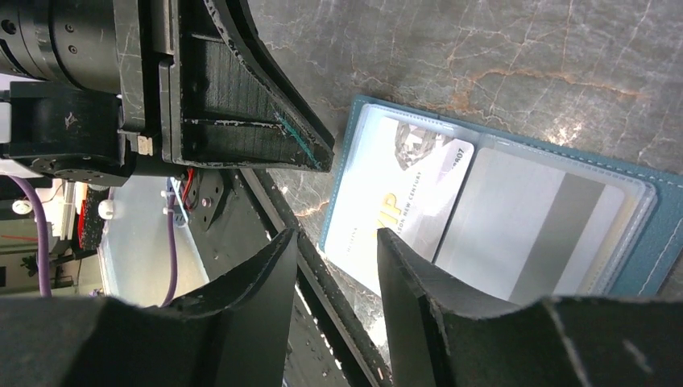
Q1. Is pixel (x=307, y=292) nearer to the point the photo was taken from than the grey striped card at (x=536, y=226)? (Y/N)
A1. N

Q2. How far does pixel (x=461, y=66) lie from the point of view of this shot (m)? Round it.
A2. 0.17

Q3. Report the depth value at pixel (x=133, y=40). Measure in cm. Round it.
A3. 15

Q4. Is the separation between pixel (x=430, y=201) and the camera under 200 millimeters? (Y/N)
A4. Y

